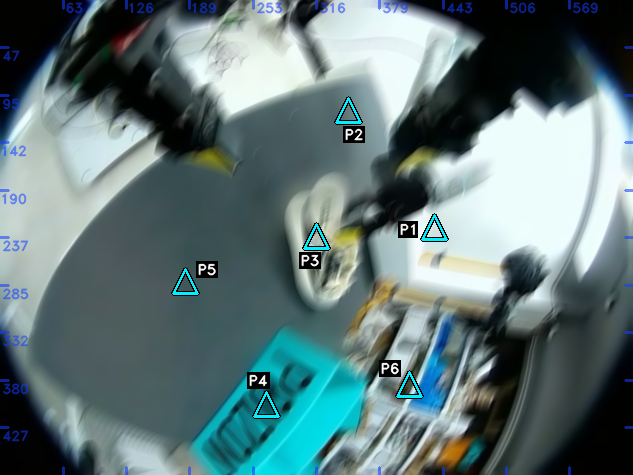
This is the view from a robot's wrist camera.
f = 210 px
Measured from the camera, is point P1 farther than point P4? yes
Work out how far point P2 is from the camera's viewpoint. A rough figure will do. Roughly 51 cm.
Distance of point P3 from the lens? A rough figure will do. 37 cm from the camera.
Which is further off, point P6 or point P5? It would be point P6.
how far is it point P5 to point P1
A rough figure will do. That's roughly 204 cm.
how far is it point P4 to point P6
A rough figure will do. Close to 219 cm.
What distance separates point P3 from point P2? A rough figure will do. Close to 40 cm.
